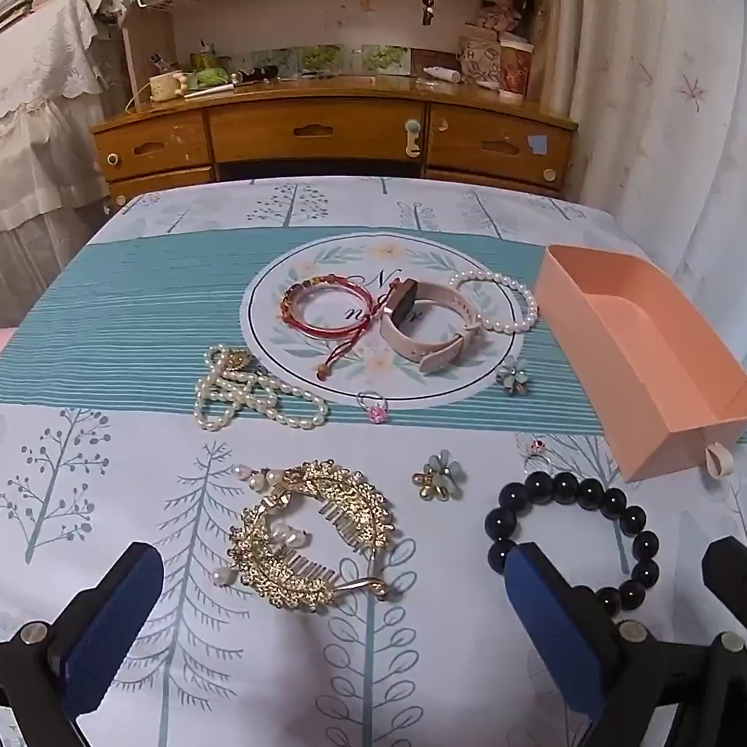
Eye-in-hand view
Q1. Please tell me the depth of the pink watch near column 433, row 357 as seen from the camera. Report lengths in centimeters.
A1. 25.0 centimeters

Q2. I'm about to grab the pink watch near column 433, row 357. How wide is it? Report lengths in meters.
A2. 0.064 meters

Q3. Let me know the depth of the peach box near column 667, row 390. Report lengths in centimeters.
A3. 25.1 centimeters

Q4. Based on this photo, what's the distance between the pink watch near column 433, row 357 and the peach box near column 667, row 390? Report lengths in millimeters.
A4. 208 millimeters

